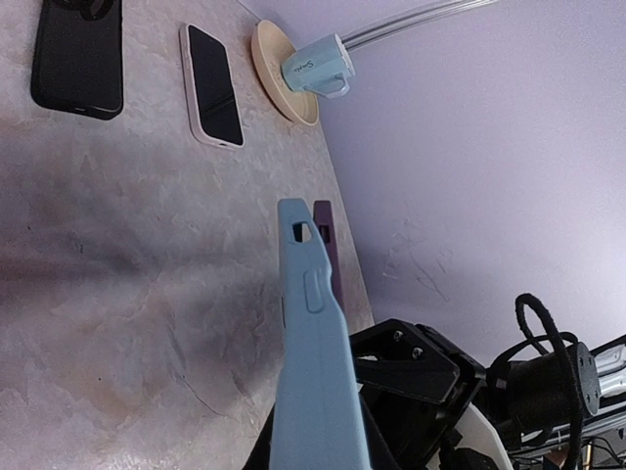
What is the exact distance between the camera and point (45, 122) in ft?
0.54

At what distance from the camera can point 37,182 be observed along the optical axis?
0.15 meters

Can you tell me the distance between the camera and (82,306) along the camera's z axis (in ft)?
0.55

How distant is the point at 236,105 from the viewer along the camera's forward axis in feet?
1.21

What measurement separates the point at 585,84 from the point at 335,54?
0.56 meters

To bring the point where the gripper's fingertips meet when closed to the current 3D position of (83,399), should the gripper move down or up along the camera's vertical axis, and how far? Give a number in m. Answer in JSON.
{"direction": "down", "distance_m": 0.041}

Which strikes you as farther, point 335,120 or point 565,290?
point 335,120

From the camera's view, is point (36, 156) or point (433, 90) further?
point (433, 90)

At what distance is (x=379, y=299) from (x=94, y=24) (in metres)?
0.70

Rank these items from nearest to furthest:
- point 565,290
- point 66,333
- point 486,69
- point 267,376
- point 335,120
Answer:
point 66,333
point 267,376
point 565,290
point 486,69
point 335,120

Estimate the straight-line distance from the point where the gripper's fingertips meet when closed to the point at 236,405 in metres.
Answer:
0.20

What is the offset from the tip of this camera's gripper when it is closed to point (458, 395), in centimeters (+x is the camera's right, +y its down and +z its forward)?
(8.3, 4.2, 8.2)

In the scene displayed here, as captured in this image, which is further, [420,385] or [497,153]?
[497,153]

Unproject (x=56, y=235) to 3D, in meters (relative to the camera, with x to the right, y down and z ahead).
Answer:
(-0.150, 0.000, 0.163)

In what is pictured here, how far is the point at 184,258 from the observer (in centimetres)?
26.0

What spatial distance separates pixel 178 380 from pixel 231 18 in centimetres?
48.6

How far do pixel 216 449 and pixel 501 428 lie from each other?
0.22 metres

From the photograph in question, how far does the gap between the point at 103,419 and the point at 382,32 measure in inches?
33.55

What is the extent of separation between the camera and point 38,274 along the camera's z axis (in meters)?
0.15

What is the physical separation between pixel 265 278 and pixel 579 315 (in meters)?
0.65

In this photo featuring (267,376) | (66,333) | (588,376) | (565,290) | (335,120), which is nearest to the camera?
(66,333)

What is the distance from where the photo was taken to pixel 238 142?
0.35m

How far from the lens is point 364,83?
75.0 centimetres

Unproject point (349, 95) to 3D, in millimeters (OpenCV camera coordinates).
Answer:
(83, -328, 764)

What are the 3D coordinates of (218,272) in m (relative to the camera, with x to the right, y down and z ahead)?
(-0.084, 0.032, 0.295)

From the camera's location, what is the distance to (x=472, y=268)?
2.170 feet

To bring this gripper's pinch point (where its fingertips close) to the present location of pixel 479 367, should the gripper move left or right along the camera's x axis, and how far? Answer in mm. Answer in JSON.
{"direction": "right", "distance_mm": 96}
